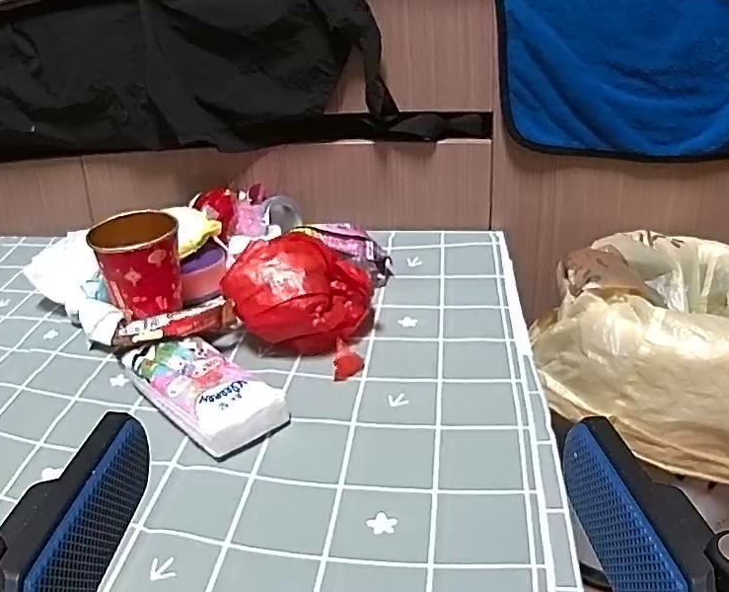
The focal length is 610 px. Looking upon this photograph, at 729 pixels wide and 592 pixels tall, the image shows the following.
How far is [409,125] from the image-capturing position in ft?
1.87

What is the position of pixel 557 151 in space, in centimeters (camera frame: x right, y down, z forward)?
(19.1, -14.0, 56.3)

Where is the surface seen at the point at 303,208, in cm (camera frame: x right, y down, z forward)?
(-6.3, -9.0, 62.0)

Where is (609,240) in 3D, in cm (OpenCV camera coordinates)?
(23.9, -5.2, 55.8)

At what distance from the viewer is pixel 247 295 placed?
403 millimetres

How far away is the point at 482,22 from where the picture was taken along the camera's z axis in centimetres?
52.1

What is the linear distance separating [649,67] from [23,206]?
714mm

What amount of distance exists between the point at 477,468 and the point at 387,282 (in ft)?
0.76

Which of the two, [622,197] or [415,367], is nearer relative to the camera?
[415,367]

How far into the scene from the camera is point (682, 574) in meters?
0.07

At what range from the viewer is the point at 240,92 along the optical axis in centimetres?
55.9

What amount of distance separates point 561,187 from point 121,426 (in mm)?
557

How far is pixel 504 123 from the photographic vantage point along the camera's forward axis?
56.2 cm

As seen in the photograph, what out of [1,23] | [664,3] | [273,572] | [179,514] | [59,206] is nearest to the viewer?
[273,572]

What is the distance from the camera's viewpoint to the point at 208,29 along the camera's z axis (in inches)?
20.89

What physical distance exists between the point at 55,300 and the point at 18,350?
0.190 ft

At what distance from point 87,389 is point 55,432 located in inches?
1.91

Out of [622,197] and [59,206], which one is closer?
[622,197]

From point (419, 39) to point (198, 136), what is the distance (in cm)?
22.8

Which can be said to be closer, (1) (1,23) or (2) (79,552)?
(2) (79,552)

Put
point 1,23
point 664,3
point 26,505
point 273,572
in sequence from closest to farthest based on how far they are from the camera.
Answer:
1. point 26,505
2. point 273,572
3. point 664,3
4. point 1,23

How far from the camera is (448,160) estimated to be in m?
0.58

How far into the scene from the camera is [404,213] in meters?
0.61
